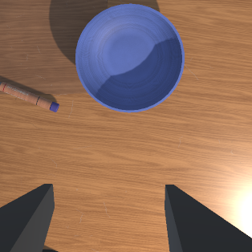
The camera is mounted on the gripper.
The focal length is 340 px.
- The marker at pixel (26, 95) from the bowl at pixel (129, 58), distance?
- 151 mm
- The point at (42, 76) from the point at (58, 231), distance?
- 256 mm
- The point at (215, 63) from the point at (190, 43), distance?
- 43 mm
- Between the bowl at pixel (129, 58) and the point at (15, 193), how much farther out is the latter?
- 86 mm
- what depth is the marker at pixel (26, 95) at
- 464 mm
- What distance separates the point at (215, 63) from the camera?
- 456 mm
- Is the point at (58, 231) nearer to the camera than the point at (42, 76), or the other way round?
- The point at (42, 76)
